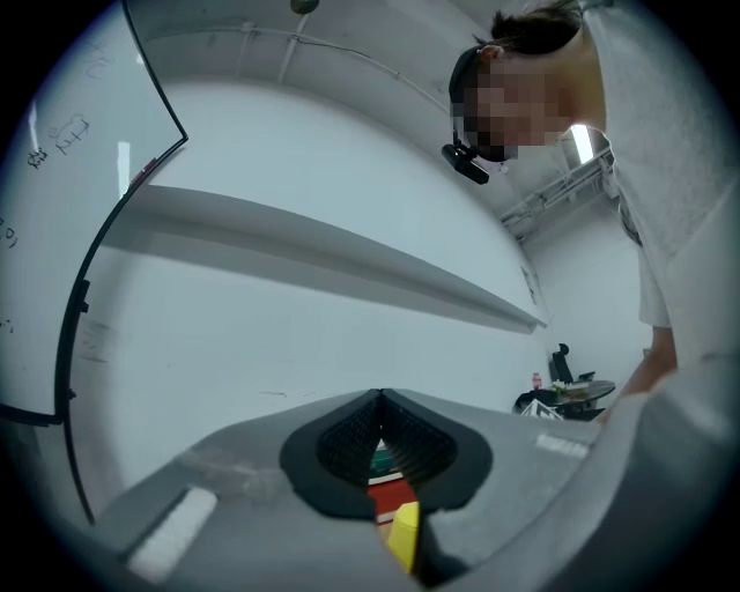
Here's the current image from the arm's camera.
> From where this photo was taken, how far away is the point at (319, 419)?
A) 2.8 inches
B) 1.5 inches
A) 2.8 inches
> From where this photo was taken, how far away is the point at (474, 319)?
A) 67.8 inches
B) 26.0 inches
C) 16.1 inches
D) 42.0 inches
D) 42.0 inches
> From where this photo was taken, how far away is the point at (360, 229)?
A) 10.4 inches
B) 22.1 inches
B) 22.1 inches
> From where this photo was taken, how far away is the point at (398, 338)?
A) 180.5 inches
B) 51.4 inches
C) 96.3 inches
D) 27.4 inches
D) 27.4 inches
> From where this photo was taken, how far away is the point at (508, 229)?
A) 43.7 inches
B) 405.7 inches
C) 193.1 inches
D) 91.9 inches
D) 91.9 inches
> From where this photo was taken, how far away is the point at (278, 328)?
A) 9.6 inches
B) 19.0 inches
B) 19.0 inches
